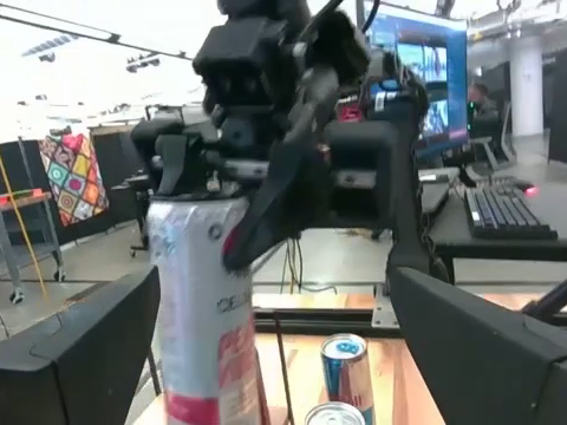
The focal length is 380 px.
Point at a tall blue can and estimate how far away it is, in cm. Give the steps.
Pixel: (345, 347)
Endpoints: (325, 383), (370, 377)
Span in pixels = √((370 - 325)² + (383 - 377)²) = 45 px
True span ≈ 5.1 cm
Depth = focal length · true span / span in pixels = 380 · 5.1 / 45 = 43.1 cm
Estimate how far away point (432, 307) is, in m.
0.087
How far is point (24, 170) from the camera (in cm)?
491.6
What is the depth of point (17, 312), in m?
3.388
